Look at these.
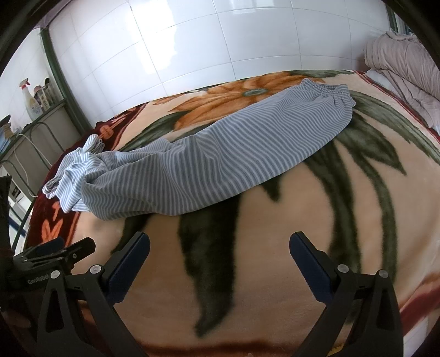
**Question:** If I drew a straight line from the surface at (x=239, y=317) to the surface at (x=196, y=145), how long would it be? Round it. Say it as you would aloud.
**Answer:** Nineteen centimetres

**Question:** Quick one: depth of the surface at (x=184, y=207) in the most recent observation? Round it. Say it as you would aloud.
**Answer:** Twenty centimetres

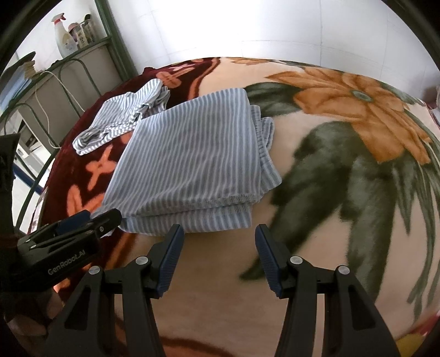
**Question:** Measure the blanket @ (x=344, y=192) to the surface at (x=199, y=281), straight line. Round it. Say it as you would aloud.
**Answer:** Nineteen centimetres

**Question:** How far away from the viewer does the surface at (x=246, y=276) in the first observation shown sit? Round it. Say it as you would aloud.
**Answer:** Fourteen centimetres

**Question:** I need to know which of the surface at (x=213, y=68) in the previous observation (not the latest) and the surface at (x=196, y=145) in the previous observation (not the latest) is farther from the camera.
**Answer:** The surface at (x=213, y=68) in the previous observation (not the latest)

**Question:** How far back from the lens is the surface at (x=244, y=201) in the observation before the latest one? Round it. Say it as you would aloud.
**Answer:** Nineteen centimetres

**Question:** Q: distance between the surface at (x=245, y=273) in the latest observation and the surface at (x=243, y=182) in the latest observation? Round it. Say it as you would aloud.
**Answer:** Nine centimetres

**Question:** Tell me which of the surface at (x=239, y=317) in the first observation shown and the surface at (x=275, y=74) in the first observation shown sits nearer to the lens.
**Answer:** The surface at (x=239, y=317) in the first observation shown

